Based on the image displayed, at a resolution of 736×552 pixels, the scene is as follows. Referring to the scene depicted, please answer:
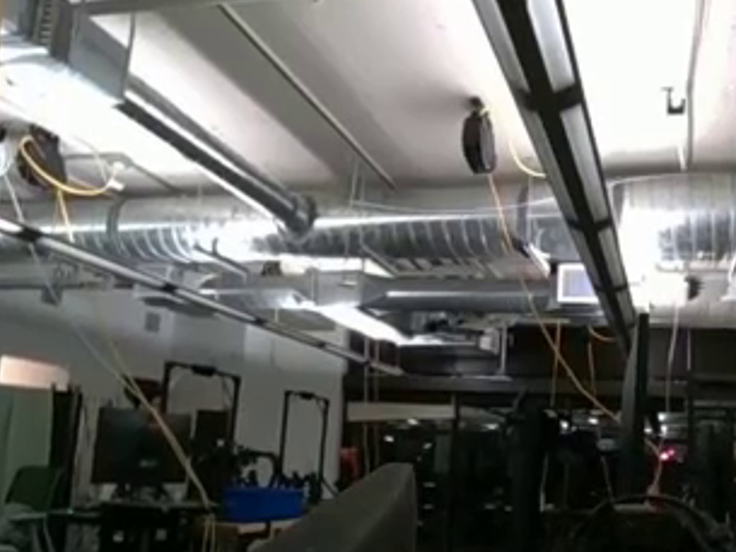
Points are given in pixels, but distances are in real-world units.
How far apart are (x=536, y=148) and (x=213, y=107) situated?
82.45 inches

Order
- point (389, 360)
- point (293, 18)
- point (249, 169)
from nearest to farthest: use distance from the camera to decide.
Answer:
point (293, 18) < point (249, 169) < point (389, 360)

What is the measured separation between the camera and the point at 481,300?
5342 millimetres

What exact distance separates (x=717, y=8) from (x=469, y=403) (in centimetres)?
323.2

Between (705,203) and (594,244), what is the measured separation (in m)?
0.975

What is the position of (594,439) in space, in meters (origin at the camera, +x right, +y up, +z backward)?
(0.425, -0.307, -1.404)

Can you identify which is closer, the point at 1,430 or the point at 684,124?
the point at 684,124

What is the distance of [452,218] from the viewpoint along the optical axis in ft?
14.626

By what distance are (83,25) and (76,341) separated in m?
2.882

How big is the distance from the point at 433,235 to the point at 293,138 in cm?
94.3

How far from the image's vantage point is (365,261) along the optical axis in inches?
198.52

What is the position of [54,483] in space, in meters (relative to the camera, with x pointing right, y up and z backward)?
(-1.841, -1.248, -4.909)

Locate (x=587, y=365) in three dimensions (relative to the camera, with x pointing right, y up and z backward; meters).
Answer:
(1.550, -0.627, -5.336)

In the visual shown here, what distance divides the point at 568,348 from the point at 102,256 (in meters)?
3.126

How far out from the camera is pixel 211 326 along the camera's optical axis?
5744 millimetres

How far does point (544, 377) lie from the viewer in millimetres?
5460

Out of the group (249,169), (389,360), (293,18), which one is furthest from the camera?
(389,360)

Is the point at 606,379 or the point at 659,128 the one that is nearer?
the point at 659,128

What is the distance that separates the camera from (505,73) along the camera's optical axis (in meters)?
2.166

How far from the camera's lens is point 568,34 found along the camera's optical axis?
1.976 meters

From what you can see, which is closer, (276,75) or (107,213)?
(276,75)

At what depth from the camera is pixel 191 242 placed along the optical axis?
498.1 cm

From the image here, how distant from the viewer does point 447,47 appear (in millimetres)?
3438
